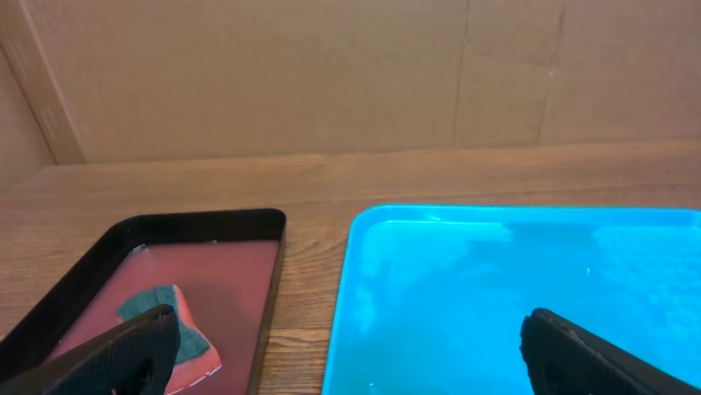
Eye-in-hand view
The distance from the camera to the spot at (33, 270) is 38 cm.
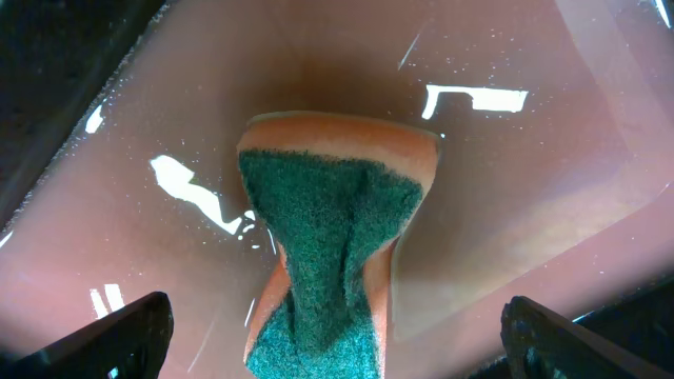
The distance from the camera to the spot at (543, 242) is 12 cm.
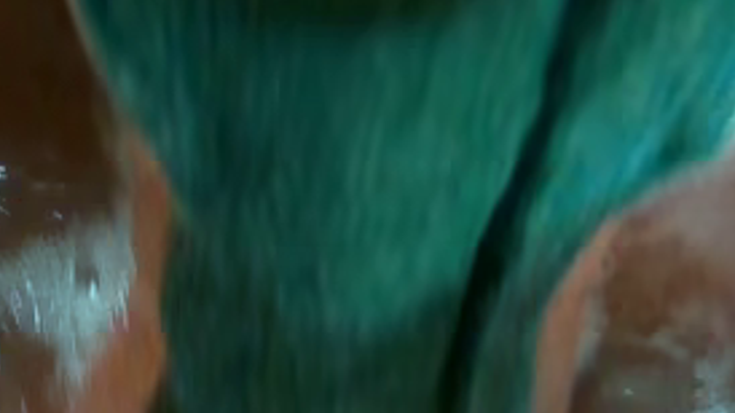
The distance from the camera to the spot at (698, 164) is 8 cm.
